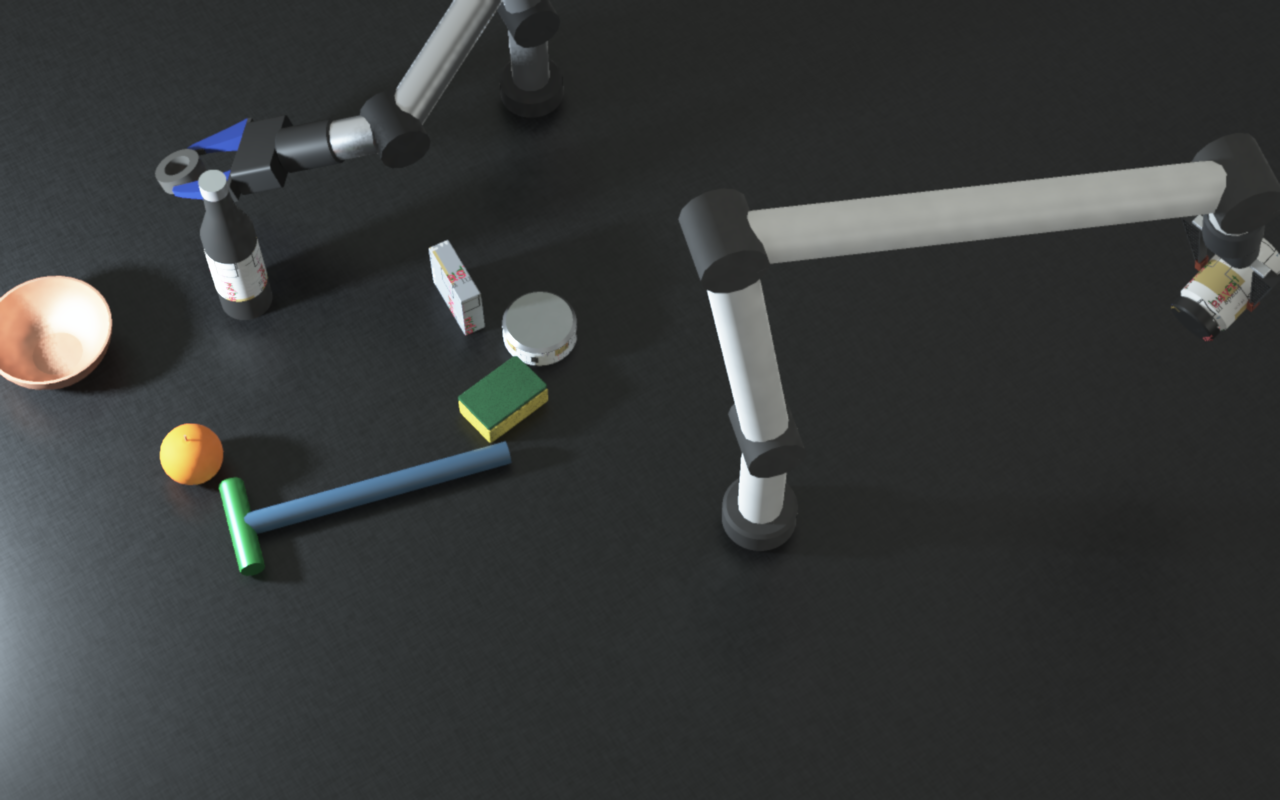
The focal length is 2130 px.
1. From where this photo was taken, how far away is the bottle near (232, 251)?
Its depth is about 2.37 metres.
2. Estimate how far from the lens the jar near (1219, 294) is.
Roughly 2.17 metres from the viewpoint.
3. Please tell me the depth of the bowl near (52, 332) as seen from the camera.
Somewhere near 2.47 metres.
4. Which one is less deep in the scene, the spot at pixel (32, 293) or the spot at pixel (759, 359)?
Going with the spot at pixel (759, 359).
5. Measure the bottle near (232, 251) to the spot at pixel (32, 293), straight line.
Best guess: 0.27 metres.
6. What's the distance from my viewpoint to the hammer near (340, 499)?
Looks like 2.34 metres.
